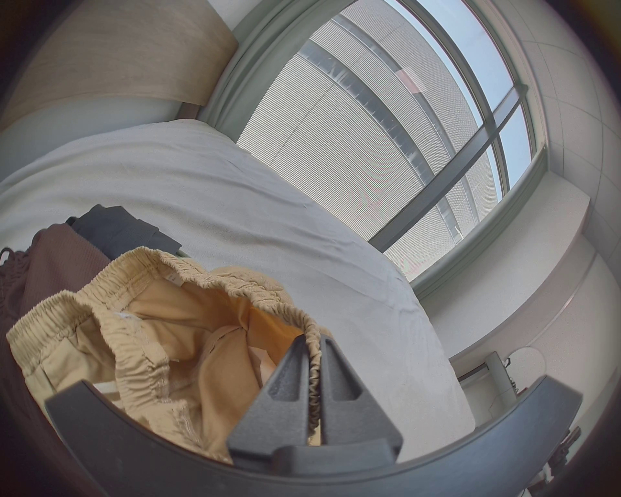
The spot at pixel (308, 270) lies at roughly 17.1 inches from the camera.
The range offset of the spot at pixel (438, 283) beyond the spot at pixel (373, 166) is 20.3 inches.
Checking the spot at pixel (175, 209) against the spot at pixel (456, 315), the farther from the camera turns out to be the spot at pixel (456, 315).
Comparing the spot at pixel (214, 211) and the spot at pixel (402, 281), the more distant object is the spot at pixel (402, 281).
